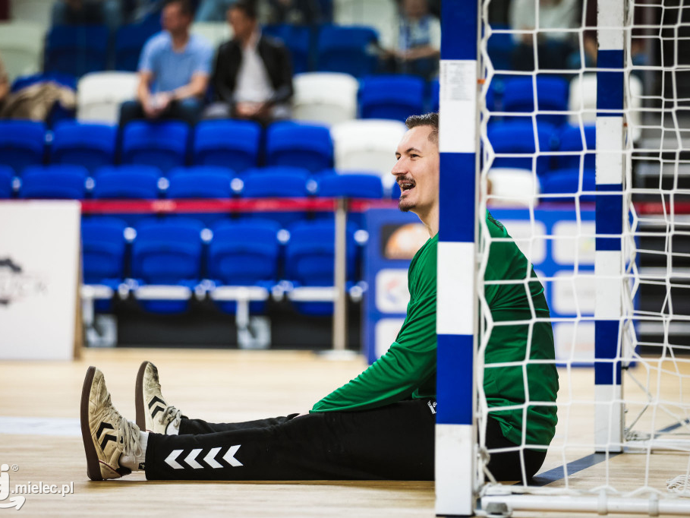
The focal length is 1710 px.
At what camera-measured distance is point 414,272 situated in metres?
5.37

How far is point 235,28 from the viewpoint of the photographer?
17.0m

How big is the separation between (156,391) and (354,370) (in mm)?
6197

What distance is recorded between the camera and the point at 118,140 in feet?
56.1

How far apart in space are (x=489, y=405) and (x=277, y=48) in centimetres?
1229

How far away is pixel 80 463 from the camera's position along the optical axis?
561 cm

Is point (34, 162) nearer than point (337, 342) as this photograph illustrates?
No

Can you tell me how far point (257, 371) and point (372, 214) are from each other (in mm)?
1403

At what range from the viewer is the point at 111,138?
656 inches

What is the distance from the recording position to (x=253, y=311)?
47.6ft

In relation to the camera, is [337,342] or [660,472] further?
[337,342]

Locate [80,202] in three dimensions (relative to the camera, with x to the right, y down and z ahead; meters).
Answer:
(-2.27, -0.49, 14.62)

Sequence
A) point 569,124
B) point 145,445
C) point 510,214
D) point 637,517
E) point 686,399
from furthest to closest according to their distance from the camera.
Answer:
point 569,124
point 510,214
point 686,399
point 145,445
point 637,517

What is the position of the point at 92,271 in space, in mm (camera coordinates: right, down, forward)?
(-2185, 109, 14781)

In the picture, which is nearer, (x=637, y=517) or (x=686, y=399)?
(x=637, y=517)

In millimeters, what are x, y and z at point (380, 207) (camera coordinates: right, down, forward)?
(252, -362, 12072)

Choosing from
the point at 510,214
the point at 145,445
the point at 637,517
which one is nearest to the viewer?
the point at 637,517

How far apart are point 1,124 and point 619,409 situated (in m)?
11.7

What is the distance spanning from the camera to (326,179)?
48.7 ft

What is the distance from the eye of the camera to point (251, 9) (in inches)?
675

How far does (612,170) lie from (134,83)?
12935 mm

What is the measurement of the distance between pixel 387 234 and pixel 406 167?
6772 mm

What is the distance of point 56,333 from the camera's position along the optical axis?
42.5ft
